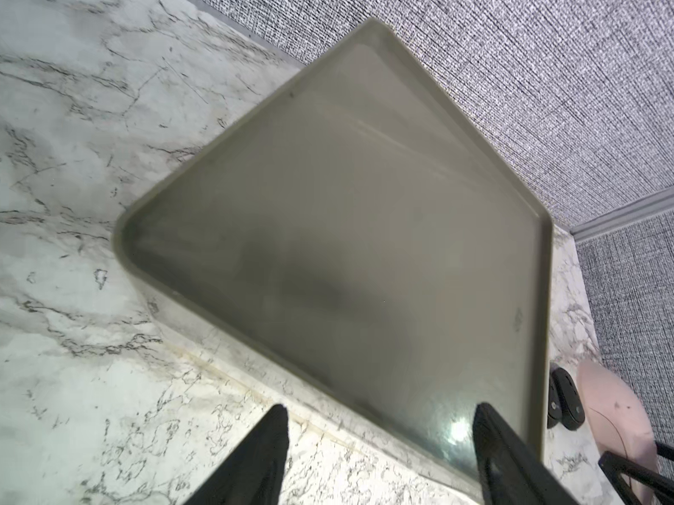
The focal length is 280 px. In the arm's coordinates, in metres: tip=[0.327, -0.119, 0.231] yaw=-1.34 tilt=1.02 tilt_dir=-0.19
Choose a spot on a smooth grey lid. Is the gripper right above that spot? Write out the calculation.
Smooth grey lid: pixel (349, 228)
Where the gripper would land: (355, 411)
Offset right in the image ≈ -0.008 m
Offset up in the image ≈ 0.067 m
Image right, in the arm's axes = (cos(yaw), sin(yaw)) = (cos(-1.34), sin(-1.34)) = (0.229, -0.973)
Image up, in the arm's axes = (-sin(yaw), cos(yaw)) = (0.973, 0.229)
Move = offset right × image right + offset up × image up = -0.008 × (0.229, -0.973) + 0.067 × (0.973, 0.229) = (0.063, 0.023) m
Goal = tip + move = (0.327, -0.119) + (0.063, 0.023) = (0.390, -0.096) m
Length of the move = √(0.063² + 0.023²) = 0.067 m
Lined up (within 0.02 m)? 0.067 ≥ 0.02, so no
